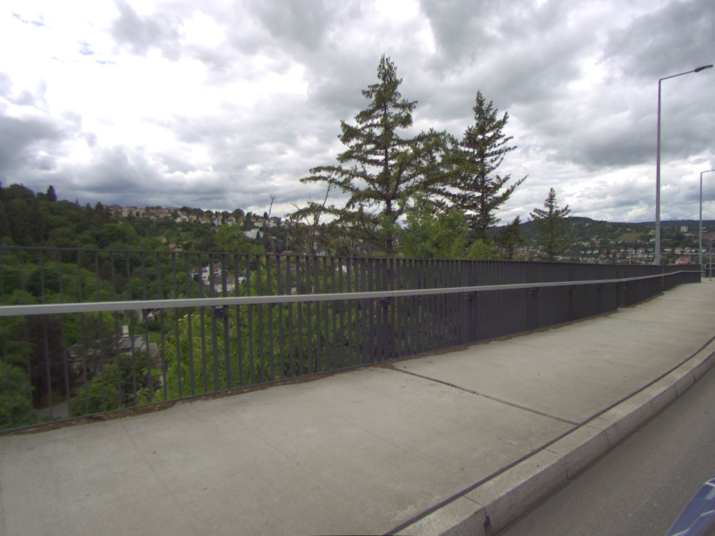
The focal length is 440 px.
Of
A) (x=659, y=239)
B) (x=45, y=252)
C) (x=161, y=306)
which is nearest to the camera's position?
(x=45, y=252)

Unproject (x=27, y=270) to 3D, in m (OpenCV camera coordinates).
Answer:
(-2.37, 0.01, 3.23)

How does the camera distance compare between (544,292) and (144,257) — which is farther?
(544,292)

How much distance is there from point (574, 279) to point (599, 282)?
2343 mm

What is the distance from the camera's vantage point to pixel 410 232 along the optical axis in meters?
10.7

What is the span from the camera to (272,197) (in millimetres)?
12731

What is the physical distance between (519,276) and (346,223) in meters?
12.7

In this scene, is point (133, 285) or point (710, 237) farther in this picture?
point (710, 237)

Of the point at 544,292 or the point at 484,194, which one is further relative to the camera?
the point at 484,194

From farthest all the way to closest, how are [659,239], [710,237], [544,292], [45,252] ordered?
[710,237], [659,239], [544,292], [45,252]

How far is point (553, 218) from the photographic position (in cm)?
2537

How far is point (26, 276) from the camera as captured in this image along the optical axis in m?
3.24

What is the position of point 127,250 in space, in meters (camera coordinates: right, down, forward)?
(-1.89, -0.14, 3.67)

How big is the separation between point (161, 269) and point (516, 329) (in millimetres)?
6226

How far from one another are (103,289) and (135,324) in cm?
38

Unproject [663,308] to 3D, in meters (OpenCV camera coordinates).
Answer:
(9.01, 1.14, 12.94)

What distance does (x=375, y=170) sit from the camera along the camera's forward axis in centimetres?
1639

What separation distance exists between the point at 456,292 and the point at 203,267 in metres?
3.92

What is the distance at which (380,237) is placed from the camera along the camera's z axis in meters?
17.1

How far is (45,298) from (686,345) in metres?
8.81

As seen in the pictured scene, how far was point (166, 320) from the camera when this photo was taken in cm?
383

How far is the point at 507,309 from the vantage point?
7.70 m

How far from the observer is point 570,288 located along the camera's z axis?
9.65 m
